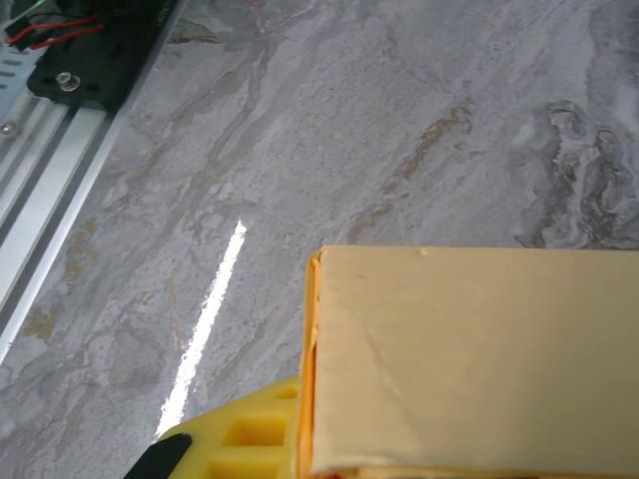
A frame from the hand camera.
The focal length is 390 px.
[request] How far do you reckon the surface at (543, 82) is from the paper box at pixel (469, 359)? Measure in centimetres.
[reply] Looks like 25.4 centimetres.
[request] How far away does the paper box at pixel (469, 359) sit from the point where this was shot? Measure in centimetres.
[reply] 5.2 centimetres.
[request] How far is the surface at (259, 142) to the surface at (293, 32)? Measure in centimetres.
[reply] Roughly 9.5 centimetres.
